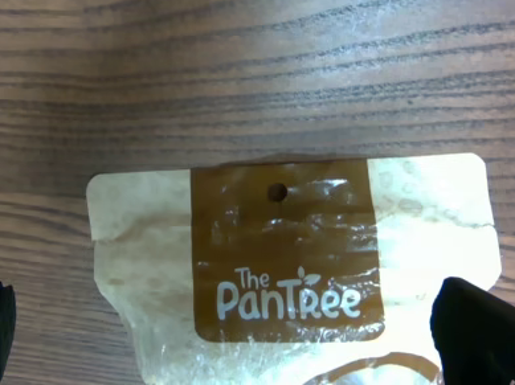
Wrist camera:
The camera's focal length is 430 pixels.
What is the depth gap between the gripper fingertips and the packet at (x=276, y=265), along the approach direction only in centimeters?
5.5
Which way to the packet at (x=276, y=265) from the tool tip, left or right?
right
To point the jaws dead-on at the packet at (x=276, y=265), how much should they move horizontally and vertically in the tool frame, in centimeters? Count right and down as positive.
(2.6, 3.8)
